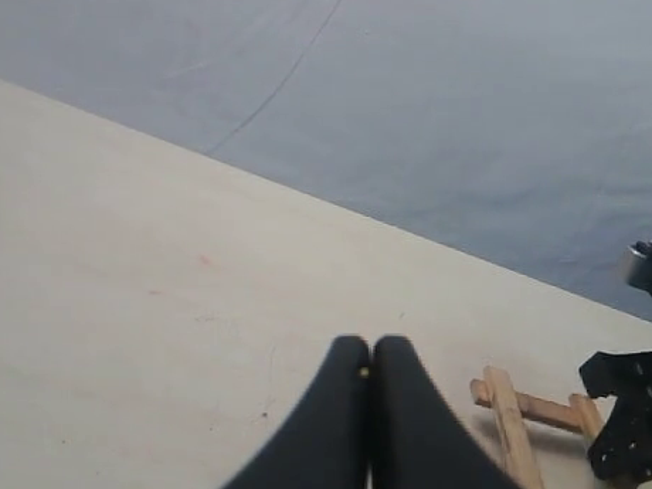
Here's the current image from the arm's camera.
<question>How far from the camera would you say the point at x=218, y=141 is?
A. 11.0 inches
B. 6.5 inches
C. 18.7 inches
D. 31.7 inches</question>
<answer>D</answer>
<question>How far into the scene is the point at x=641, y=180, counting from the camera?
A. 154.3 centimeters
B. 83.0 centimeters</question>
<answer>B</answer>
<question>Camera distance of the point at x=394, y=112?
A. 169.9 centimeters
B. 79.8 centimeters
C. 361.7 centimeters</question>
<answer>B</answer>
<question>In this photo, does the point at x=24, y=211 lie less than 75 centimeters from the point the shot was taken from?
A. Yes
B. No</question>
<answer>A</answer>
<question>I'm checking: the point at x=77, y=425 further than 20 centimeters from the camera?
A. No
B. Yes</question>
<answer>B</answer>
